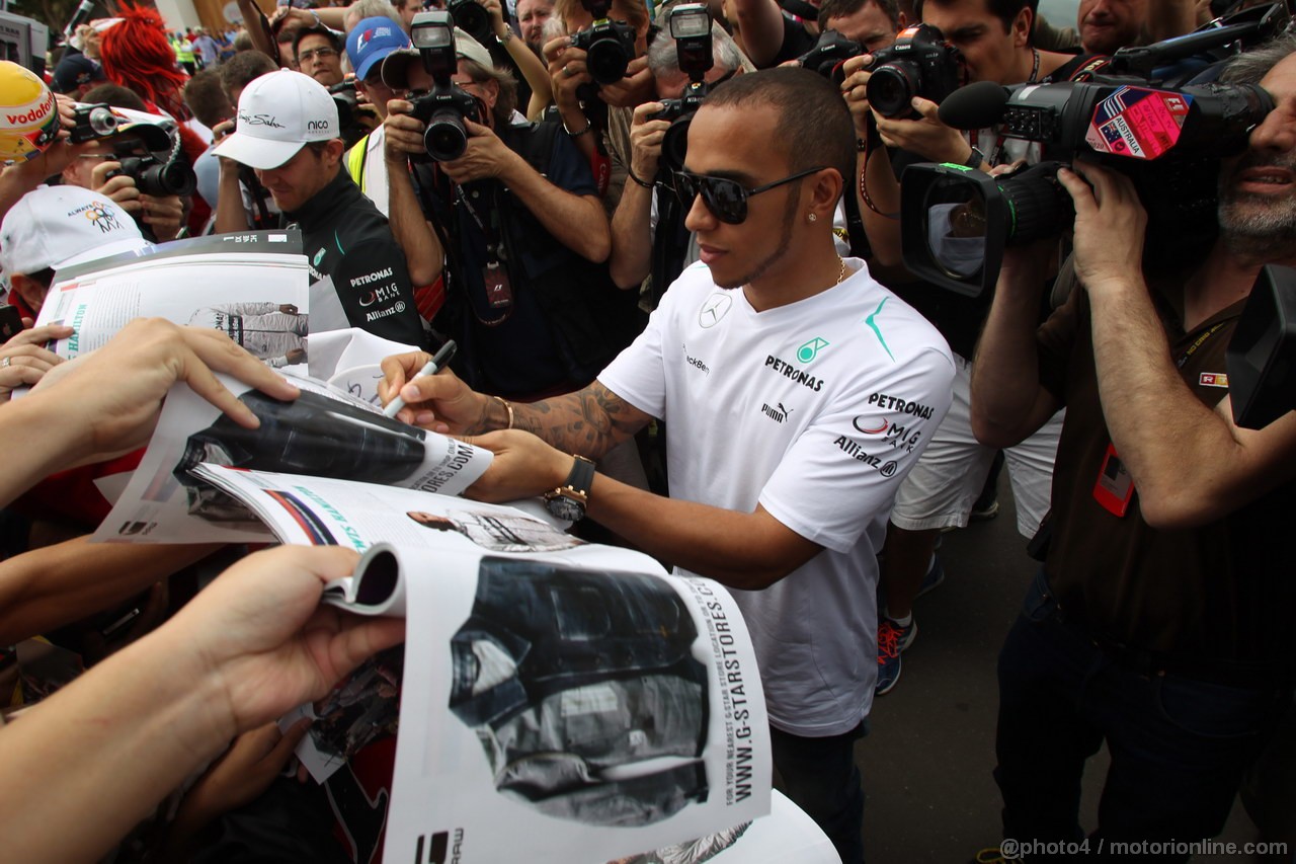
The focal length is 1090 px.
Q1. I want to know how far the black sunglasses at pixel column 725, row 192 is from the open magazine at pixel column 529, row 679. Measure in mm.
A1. 639

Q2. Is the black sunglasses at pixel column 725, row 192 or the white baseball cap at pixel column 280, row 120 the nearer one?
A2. black sunglasses

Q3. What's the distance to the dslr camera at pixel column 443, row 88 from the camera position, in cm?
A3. 164.4

